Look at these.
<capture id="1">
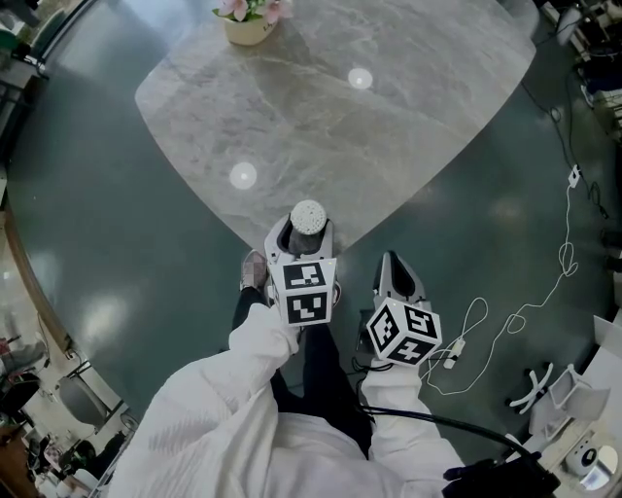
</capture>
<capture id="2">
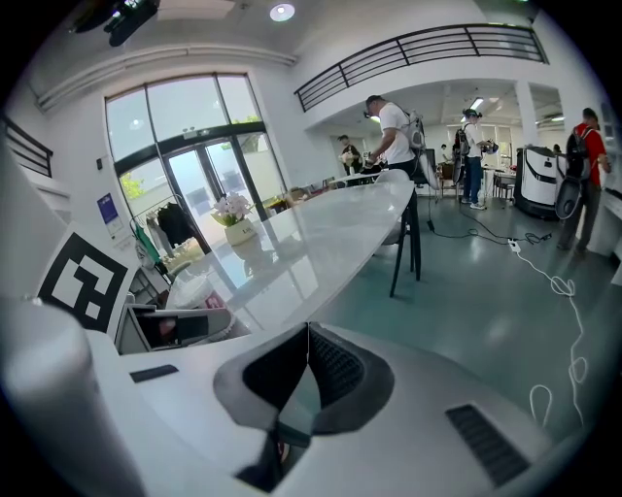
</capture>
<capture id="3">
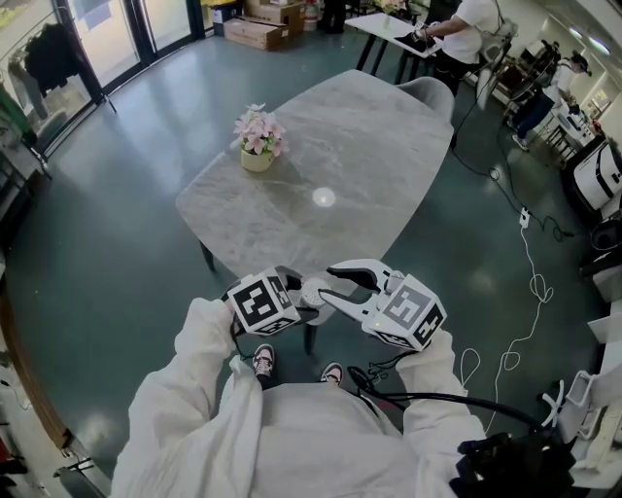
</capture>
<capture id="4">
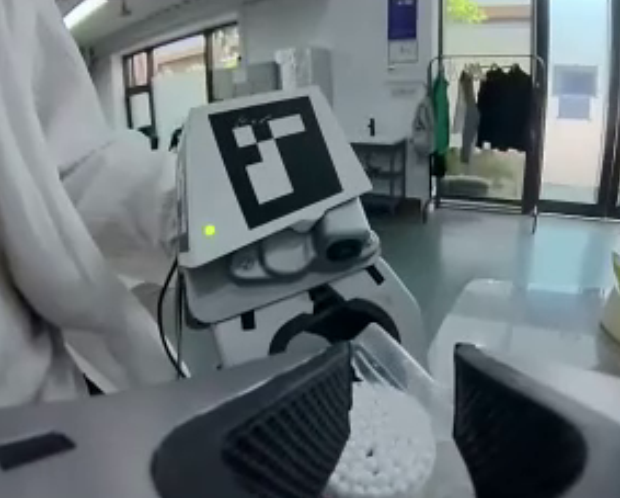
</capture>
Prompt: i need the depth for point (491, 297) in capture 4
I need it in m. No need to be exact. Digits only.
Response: 0.6

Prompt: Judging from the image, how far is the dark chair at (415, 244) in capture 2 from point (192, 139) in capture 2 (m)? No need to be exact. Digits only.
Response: 3.9

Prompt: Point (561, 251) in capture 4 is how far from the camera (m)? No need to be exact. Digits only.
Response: 2.0

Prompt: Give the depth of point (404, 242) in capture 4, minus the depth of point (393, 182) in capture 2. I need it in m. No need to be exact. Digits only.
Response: 1.8

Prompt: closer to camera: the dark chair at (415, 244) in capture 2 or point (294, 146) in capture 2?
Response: dark chair at (415, 244) in capture 2

